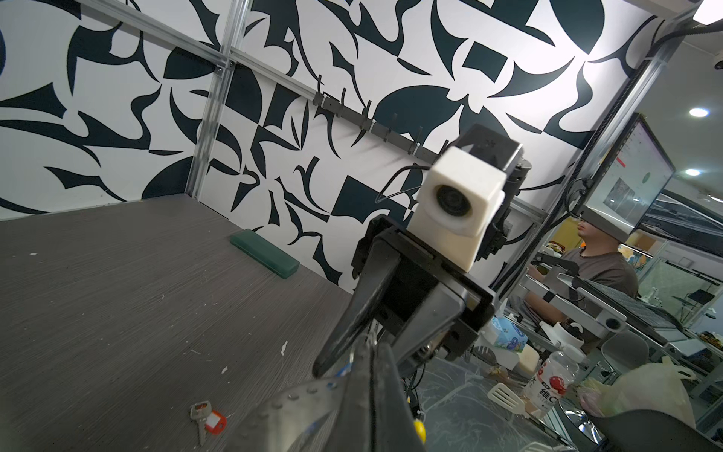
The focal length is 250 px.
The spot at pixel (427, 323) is 0.350 meters above the table.
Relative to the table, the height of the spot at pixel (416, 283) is 0.355 meters.
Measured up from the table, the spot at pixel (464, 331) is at 0.340 meters.
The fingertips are 0.356 meters off the table.
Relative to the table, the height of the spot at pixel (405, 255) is 0.369 meters.
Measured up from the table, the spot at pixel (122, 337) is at 0.000 meters.
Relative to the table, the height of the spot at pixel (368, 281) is 0.352 meters.
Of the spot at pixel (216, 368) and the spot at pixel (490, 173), the spot at pixel (216, 368) is lower.
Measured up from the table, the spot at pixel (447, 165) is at 0.428 meters.
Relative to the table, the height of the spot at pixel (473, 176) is 0.429 meters.
